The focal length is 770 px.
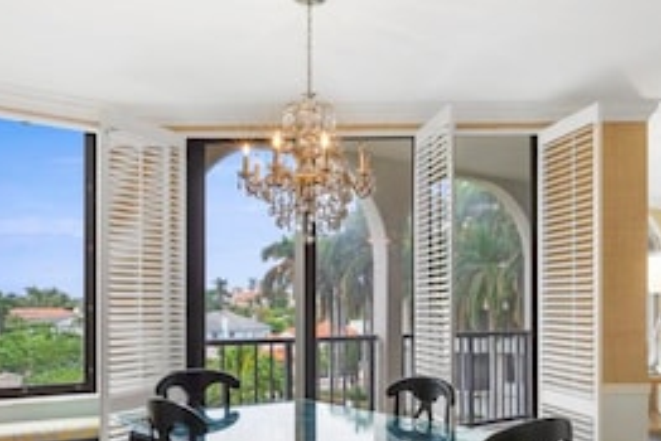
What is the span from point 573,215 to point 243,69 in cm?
213

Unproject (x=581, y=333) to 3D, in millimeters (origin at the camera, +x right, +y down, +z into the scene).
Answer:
(1533, 692, 4512)

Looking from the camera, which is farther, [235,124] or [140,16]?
[235,124]

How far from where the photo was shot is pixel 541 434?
2.37 m

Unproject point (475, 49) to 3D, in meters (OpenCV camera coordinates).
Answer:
(0.77, -0.87, 4.06)

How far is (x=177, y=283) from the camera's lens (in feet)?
16.9

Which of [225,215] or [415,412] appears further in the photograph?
[225,215]

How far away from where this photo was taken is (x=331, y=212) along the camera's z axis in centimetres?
374

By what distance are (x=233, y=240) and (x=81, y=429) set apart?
176 centimetres

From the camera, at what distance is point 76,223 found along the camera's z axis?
18.7ft

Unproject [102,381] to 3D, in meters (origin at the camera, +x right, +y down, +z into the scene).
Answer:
(-1.30, 0.95, 4.56)

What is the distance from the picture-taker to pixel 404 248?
22.2ft

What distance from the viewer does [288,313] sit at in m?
6.18

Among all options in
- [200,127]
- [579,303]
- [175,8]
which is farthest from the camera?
[200,127]

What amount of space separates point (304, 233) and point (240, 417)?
119cm

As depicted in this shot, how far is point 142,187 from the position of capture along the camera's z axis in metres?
4.98

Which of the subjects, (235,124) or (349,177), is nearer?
(349,177)

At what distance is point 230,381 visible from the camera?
14.2 feet

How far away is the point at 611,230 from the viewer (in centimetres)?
486

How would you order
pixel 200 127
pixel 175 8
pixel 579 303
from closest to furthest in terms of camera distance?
pixel 175 8
pixel 579 303
pixel 200 127

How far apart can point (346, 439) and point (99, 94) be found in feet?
9.74

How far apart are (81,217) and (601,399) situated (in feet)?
12.3

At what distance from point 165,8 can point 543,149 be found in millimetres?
2606
